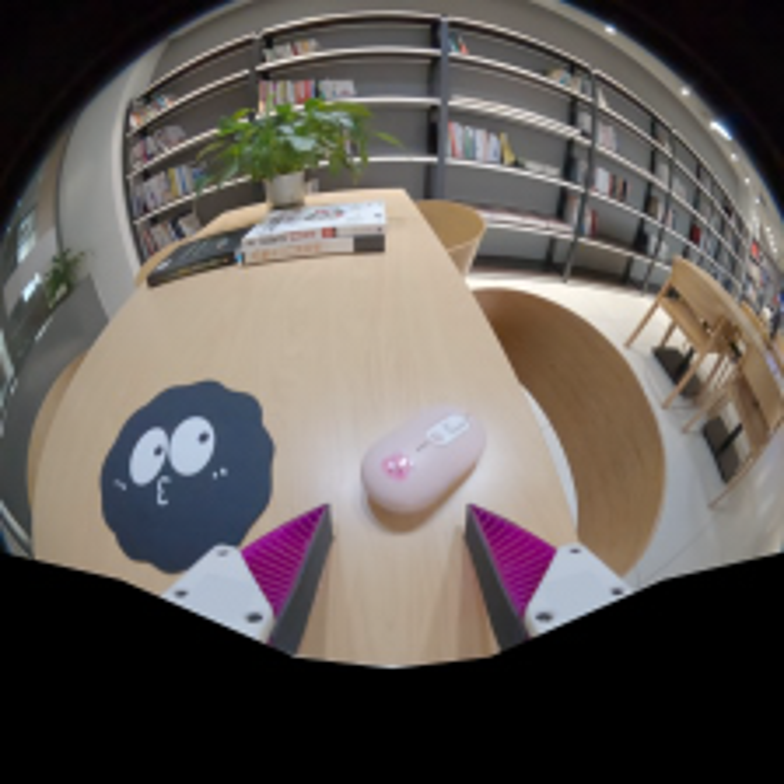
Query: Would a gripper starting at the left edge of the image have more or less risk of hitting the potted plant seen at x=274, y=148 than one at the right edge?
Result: More
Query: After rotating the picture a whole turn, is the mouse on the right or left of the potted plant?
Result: Right
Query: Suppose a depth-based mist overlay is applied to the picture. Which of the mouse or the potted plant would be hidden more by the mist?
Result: The potted plant
